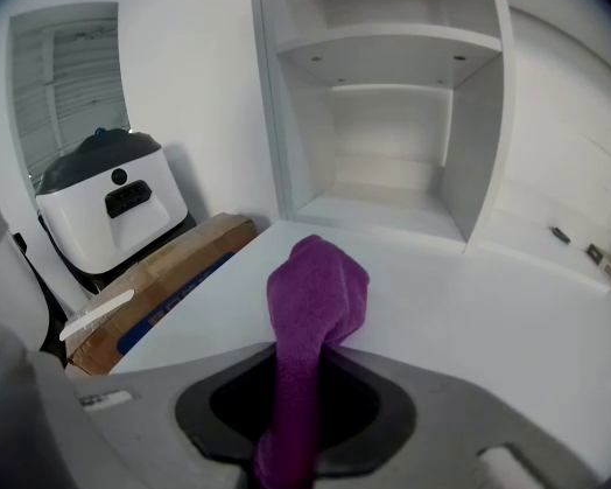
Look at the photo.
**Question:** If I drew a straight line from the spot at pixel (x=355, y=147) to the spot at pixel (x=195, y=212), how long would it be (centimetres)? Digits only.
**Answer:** 86.9

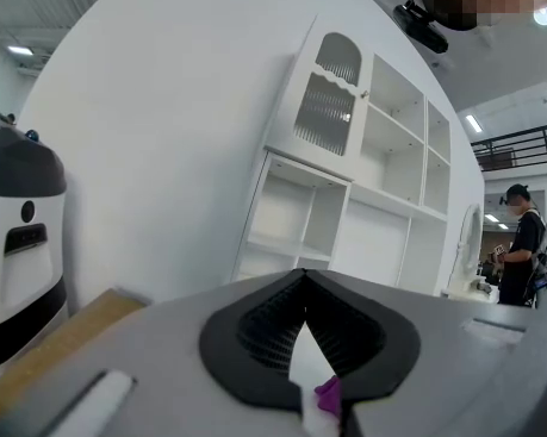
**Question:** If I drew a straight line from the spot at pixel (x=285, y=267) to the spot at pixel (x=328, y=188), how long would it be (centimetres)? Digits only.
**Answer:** 37.0

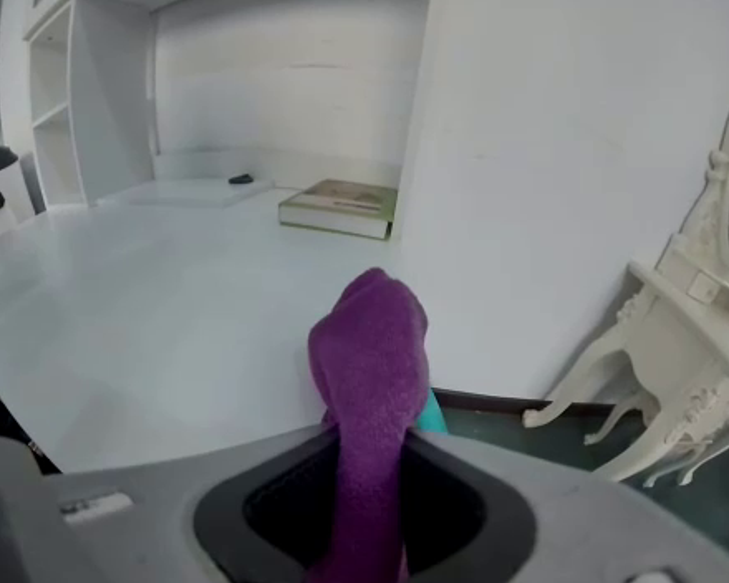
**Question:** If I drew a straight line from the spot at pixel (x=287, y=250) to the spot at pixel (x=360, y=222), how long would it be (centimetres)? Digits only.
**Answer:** 10.5

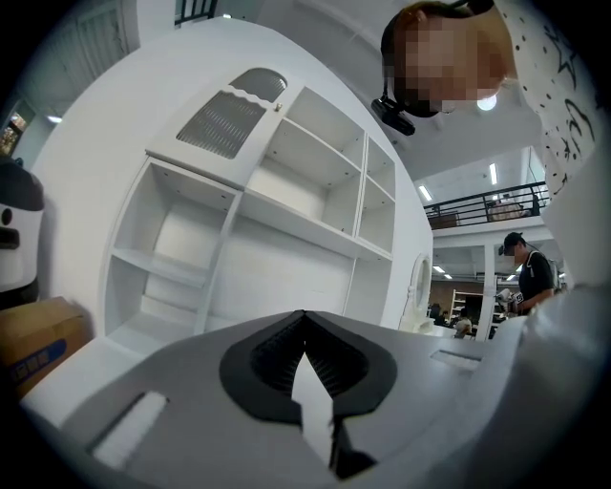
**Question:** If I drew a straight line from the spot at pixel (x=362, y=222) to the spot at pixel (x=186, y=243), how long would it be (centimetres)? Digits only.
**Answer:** 91.6

